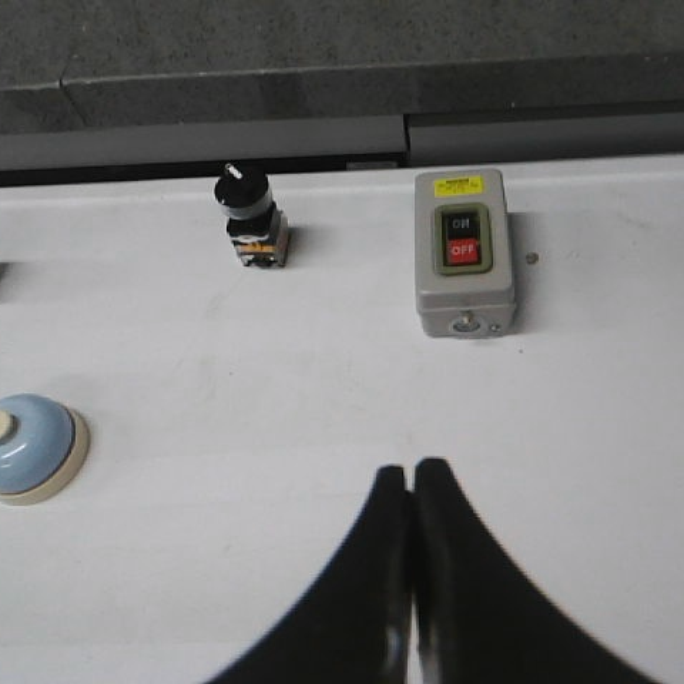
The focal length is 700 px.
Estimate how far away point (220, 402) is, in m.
0.430
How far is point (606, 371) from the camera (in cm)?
41.9
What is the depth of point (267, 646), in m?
0.066
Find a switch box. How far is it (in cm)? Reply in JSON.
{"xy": [463, 260], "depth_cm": 40.8}
